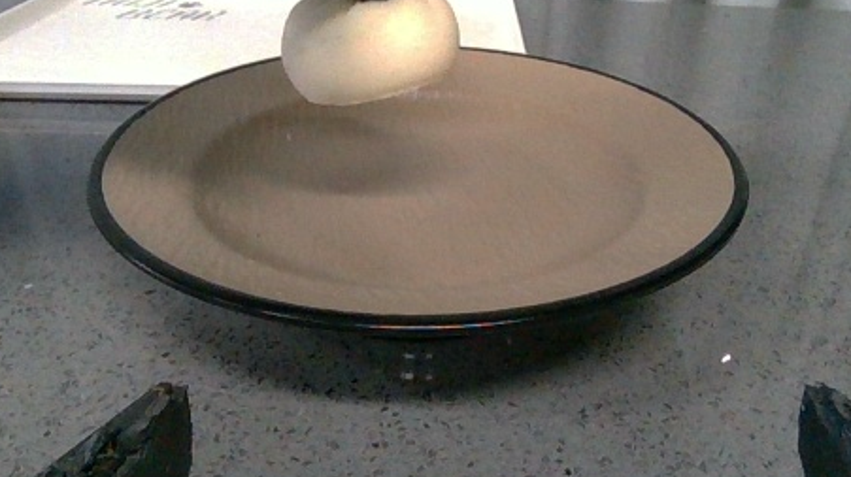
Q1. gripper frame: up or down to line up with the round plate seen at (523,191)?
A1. Down

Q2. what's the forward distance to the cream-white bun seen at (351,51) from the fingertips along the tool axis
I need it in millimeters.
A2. 185mm

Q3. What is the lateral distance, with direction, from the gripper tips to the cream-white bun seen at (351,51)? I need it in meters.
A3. Left: 0.03m

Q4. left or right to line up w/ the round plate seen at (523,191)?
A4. Right

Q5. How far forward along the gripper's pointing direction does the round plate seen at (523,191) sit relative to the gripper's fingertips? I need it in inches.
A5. 8in

